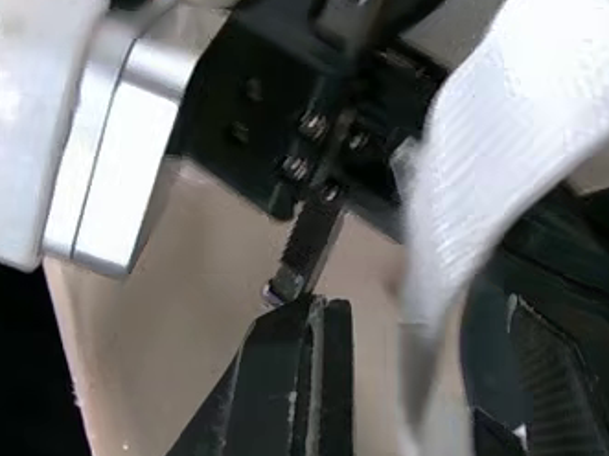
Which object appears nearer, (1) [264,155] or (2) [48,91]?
(2) [48,91]

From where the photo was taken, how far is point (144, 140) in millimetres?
108

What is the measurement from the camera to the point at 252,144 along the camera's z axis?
5.97 inches

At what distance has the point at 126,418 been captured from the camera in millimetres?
306

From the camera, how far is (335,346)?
0.082 meters

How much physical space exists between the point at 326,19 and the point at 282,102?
0.063ft

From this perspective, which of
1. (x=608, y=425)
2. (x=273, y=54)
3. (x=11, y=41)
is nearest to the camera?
(x=608, y=425)

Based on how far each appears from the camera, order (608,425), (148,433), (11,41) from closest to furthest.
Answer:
(608,425) < (11,41) < (148,433)

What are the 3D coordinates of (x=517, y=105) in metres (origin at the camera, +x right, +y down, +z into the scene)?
(0.023, -0.013, 0.077)

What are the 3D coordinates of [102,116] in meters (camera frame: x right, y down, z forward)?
(-0.029, -0.016, 0.107)

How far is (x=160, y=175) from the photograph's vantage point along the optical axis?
0.383ft

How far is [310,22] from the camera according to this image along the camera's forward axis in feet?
0.495

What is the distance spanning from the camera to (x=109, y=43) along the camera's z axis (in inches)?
4.10

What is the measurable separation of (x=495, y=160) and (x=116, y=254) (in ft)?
0.212

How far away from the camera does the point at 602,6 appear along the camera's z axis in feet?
0.231

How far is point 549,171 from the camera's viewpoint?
0.075 m

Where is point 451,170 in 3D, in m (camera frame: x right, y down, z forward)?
(0.017, -0.007, 0.084)

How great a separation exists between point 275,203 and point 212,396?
0.083 meters

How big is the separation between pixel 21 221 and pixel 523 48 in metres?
0.078

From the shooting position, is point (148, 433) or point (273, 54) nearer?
point (273, 54)

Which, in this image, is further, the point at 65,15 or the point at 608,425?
the point at 65,15

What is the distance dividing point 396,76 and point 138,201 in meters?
0.072

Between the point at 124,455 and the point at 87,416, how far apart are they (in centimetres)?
3.6
